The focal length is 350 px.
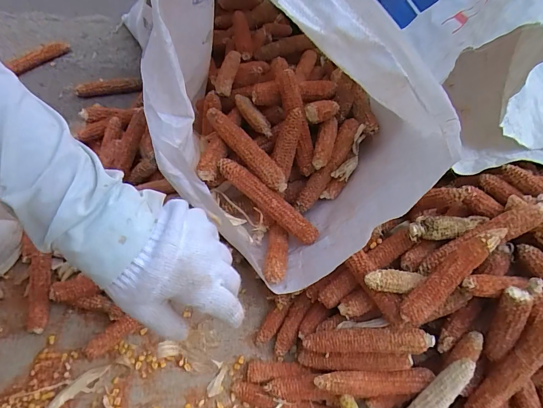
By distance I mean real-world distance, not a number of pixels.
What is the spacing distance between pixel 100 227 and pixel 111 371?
0.399 metres

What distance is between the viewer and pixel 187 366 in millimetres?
551

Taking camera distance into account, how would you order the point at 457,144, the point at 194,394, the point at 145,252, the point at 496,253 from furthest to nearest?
the point at 194,394
the point at 496,253
the point at 457,144
the point at 145,252

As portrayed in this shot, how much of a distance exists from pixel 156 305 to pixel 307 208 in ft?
0.958

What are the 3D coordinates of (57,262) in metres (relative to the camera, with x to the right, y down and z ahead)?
(-0.380, 0.104, 0.620)

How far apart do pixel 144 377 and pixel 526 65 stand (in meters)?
0.718

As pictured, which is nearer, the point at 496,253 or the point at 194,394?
the point at 496,253

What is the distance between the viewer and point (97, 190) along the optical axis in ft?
0.851

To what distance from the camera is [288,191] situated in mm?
553

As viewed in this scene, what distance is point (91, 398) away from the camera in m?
0.524

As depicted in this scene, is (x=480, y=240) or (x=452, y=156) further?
(x=480, y=240)

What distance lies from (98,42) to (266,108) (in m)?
0.706

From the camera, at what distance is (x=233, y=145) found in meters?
0.501

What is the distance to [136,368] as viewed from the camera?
54.7 centimetres

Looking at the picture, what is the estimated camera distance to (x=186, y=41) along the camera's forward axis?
41.8cm

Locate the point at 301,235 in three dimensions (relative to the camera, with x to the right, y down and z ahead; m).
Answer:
(0.041, 0.044, 0.488)

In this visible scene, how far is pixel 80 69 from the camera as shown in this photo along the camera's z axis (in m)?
0.920

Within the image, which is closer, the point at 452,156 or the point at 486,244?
the point at 452,156

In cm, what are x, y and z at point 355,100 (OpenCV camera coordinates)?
(14.0, -17.1, 57.8)

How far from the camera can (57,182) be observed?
24.7 cm

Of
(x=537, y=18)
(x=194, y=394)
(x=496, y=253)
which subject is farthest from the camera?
(x=194, y=394)

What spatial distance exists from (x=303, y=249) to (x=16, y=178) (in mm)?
351

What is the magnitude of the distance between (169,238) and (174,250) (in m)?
0.011
